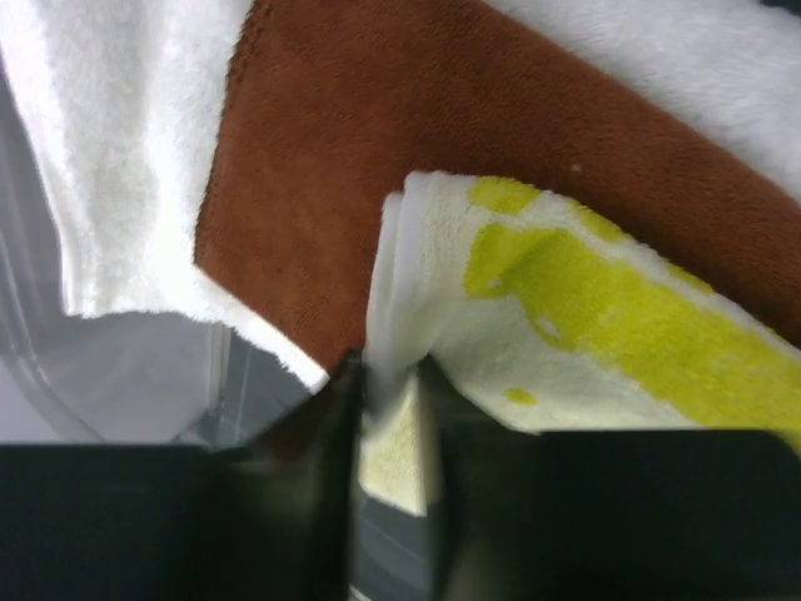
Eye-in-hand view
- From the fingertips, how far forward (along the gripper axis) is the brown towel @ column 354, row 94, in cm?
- 3.8 centimeters
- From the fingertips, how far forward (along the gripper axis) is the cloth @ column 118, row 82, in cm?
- 6.6 centimeters
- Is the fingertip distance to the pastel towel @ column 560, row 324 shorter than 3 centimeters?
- no
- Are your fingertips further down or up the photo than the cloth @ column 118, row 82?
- down
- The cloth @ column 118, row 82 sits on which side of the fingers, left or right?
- left
